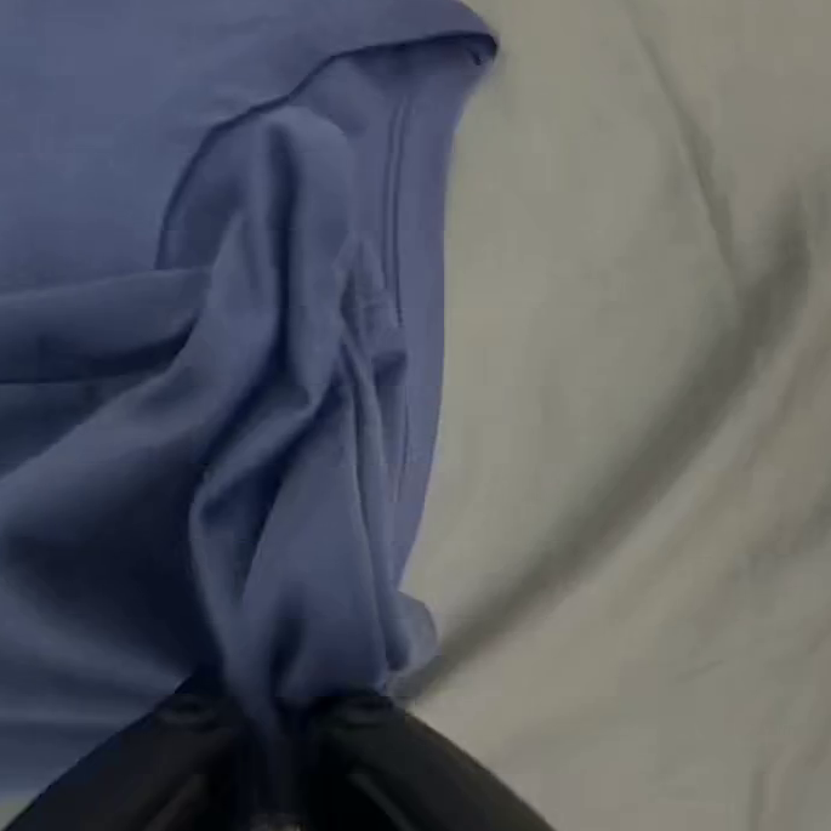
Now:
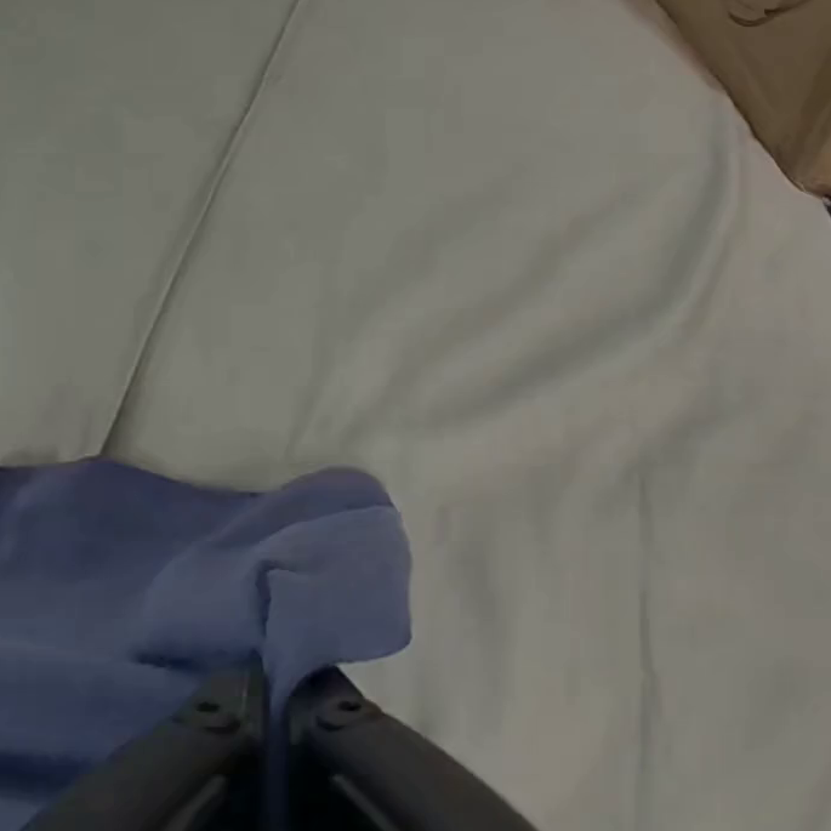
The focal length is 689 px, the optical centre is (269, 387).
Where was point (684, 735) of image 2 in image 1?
[752, 170]
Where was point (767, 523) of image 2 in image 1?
[763, 15]
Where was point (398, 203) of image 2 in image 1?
out of view
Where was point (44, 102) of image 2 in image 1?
out of view
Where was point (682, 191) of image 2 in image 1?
out of view
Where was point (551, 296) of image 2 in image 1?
out of view
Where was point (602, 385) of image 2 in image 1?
out of view
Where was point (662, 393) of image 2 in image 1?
out of view
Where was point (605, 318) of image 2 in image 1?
out of view
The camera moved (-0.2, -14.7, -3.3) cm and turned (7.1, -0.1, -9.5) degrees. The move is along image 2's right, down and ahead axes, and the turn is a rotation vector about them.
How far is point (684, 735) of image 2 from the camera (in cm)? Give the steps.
Match in image 1: (752, 170)
Lens distortion: too large to triangulate
Depth: about 20.3 cm
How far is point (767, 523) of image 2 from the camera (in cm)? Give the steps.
Match in image 1: (763, 15)
Lens distortion: too large to triangulate
Depth: about 24.8 cm
